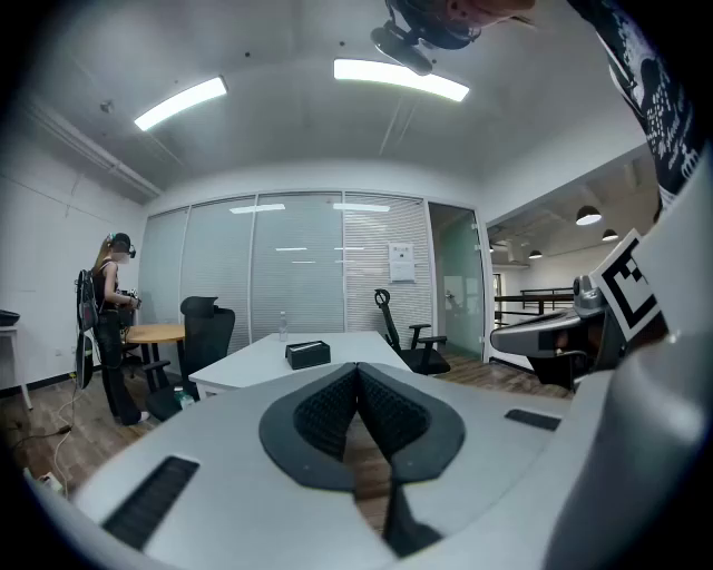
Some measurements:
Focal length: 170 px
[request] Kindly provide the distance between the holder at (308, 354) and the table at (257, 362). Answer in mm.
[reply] 297 mm.
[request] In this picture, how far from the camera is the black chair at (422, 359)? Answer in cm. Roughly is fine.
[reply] 127 cm.
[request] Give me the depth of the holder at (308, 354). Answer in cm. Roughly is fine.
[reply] 77 cm.
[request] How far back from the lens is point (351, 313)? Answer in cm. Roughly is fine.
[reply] 184 cm.
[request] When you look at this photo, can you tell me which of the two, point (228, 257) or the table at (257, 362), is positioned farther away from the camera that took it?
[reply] Point (228, 257).
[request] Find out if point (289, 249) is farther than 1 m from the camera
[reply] Yep.
